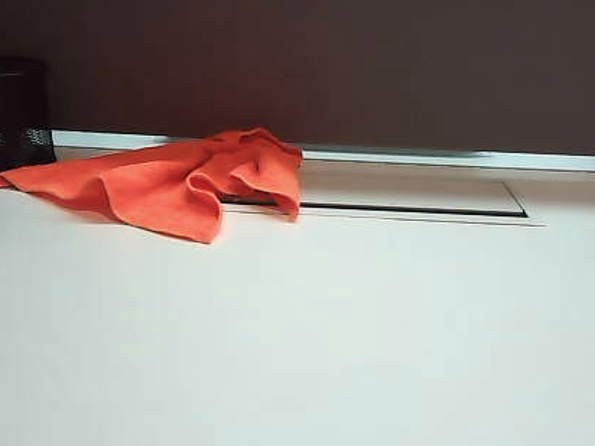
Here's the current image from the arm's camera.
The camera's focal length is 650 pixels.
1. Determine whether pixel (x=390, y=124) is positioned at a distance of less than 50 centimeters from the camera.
No
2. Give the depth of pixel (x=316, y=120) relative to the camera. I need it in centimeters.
I'd say 69.2 centimeters.
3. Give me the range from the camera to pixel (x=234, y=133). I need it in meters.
It's about 0.677 meters away.
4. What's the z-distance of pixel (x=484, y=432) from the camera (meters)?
About 0.339 meters from the camera.
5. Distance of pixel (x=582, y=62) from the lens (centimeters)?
Close to 65.5 centimeters.
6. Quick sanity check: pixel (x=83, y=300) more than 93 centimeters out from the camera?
No
